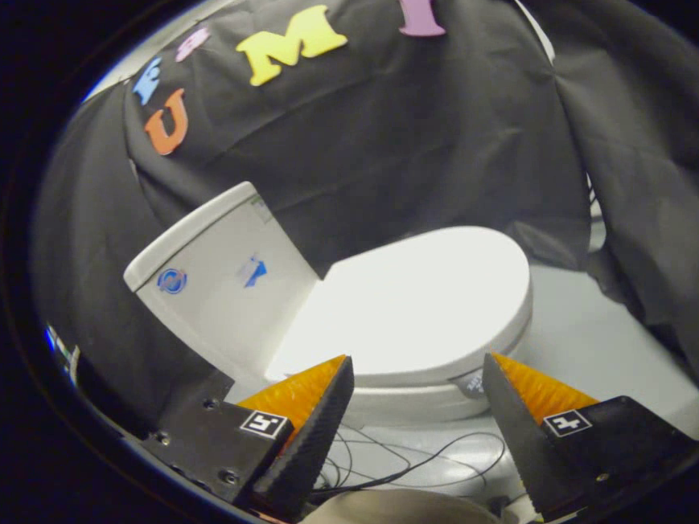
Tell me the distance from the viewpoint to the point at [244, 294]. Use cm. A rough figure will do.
48
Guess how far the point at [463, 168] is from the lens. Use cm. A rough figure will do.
90
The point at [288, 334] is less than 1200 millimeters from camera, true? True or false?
True
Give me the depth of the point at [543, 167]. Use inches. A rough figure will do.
28
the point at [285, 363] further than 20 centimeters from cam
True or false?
True
